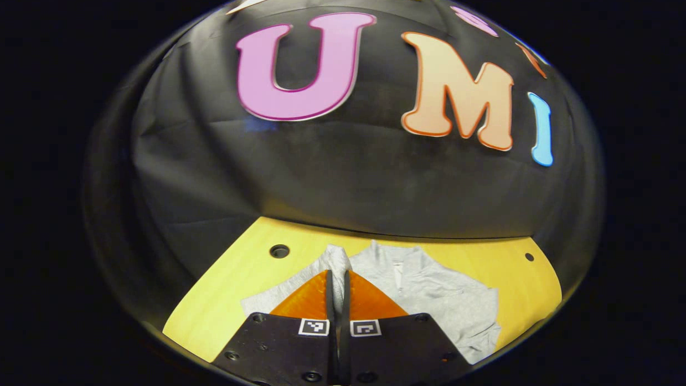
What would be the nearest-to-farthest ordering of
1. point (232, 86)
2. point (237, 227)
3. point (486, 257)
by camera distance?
point (232, 86)
point (486, 257)
point (237, 227)

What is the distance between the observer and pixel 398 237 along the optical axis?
1.576 ft

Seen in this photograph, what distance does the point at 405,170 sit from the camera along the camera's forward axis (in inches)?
15.63

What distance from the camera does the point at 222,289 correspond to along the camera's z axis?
0.831 feet

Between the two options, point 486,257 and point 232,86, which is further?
point 486,257

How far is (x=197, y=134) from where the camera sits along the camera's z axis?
0.339 m

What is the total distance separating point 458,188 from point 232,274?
1.930 feet

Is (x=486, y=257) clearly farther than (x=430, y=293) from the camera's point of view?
Yes

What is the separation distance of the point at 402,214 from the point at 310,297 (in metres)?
0.394

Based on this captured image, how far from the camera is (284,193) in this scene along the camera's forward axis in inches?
17.72

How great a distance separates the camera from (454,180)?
376 millimetres

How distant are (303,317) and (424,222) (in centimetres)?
43.7

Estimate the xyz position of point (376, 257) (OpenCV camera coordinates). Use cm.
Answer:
(8.0, 17.3, 38.8)

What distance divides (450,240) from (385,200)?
0.269m

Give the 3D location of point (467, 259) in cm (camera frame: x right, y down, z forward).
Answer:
(35.4, 21.2, 37.8)

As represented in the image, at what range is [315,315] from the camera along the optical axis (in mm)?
75

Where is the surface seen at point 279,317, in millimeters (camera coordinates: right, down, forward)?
(-32, 72, 64)

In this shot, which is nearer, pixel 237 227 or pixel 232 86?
pixel 232 86

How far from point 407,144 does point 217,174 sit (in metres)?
0.504

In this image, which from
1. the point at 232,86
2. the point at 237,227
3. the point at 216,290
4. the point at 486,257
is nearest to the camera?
the point at 216,290

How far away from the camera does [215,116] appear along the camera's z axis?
32.4cm

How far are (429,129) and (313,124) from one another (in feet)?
0.841

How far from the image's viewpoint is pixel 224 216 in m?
0.475
